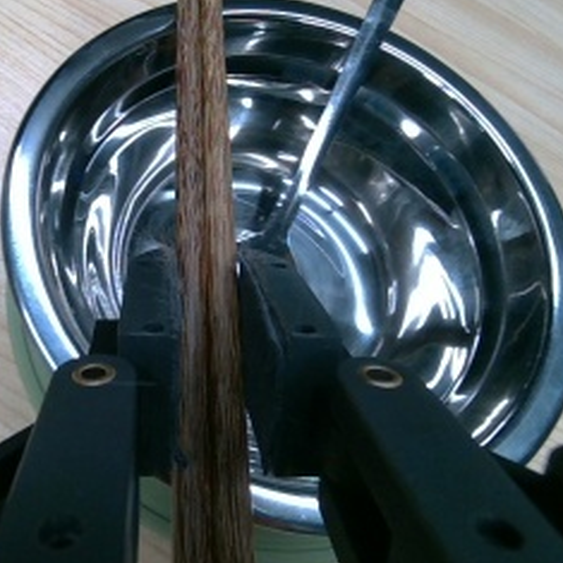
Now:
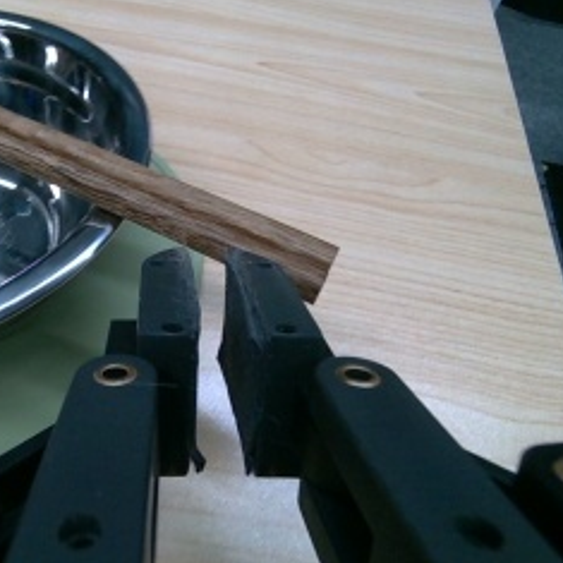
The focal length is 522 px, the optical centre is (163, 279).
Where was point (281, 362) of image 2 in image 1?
on the gripper
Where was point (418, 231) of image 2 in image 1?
out of view
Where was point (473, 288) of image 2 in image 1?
out of view
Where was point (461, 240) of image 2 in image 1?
out of view
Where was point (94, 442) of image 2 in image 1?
on the gripper
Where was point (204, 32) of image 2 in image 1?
[539, 67]
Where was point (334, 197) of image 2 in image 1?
out of view
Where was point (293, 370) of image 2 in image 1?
on the gripper
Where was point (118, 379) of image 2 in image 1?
on the gripper
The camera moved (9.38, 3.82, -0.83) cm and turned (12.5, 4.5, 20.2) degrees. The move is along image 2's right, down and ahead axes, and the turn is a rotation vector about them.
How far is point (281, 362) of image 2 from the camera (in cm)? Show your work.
Same point in image 1: it moves with the camera, so can't triangulate
Depth ≈ 7.7 cm
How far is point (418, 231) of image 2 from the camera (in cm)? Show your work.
Same point in image 1: out of view, so can't triangulate
Depth ≈ 19.1 cm
